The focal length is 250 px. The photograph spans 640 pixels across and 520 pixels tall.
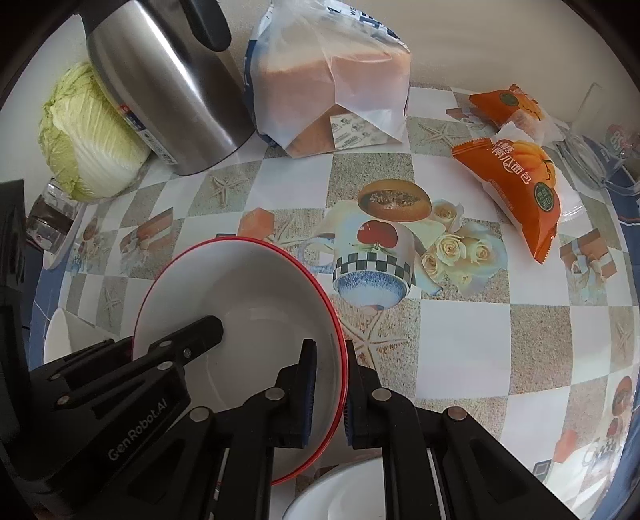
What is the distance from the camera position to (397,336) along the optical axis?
141 millimetres

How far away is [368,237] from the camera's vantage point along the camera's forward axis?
16.2 cm

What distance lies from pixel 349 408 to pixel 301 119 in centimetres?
16.9

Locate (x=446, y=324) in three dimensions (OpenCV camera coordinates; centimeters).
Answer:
(7.5, 2.6, 13.7)

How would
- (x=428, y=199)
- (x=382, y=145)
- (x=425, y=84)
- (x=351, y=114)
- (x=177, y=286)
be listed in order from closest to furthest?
(x=177, y=286) < (x=351, y=114) < (x=428, y=199) < (x=382, y=145) < (x=425, y=84)

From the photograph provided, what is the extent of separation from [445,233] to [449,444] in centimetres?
13.7

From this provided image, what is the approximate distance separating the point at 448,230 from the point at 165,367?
0.18 m

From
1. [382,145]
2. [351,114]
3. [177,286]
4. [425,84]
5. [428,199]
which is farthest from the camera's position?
[425,84]

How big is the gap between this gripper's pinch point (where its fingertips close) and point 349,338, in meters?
0.02

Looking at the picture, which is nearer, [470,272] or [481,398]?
[481,398]

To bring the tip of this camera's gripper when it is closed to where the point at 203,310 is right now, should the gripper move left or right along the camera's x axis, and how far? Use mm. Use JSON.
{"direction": "left", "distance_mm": 77}

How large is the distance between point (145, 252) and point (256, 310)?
0.511ft

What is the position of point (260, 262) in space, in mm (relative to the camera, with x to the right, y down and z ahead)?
(-32, -10, 118)

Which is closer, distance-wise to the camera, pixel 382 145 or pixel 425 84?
pixel 382 145

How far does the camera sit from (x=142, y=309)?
10.5 centimetres

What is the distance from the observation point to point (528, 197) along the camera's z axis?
4.58 inches

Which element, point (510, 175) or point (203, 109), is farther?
point (203, 109)

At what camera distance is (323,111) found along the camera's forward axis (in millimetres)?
135

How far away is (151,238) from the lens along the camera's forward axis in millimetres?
205

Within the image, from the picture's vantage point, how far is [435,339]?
13.6 cm

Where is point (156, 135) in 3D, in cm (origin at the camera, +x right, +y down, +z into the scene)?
(-16.2, -14.1, 16.3)

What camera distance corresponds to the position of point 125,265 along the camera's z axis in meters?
0.20

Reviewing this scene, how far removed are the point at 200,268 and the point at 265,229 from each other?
0.07 m

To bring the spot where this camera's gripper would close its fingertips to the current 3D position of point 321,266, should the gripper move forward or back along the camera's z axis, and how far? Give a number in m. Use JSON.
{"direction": "forward", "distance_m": 0.033}

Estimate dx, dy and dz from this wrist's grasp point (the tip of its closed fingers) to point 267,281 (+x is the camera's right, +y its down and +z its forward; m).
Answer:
(-0.033, -0.037, 0.004)

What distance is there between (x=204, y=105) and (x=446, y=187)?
0.734ft

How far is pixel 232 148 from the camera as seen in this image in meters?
0.22
